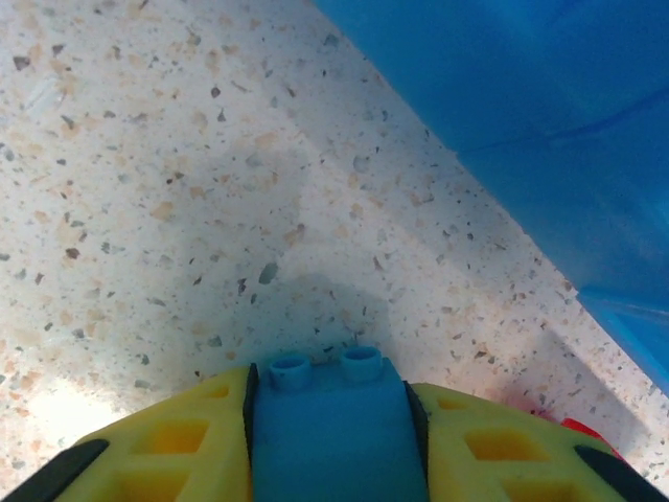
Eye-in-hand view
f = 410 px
From where the picture was taken, pixel (328, 128) is about 4 in away.
The photo places pixel (199, 162) at a depth of 3 in.
In the real scene, pixel (293, 349) and pixel (591, 345) are separated by 3 in, point to point.
From the viewpoint of this photo, pixel (649, 433) is 5 in away.
The depth of pixel (125, 67) is 3 in.
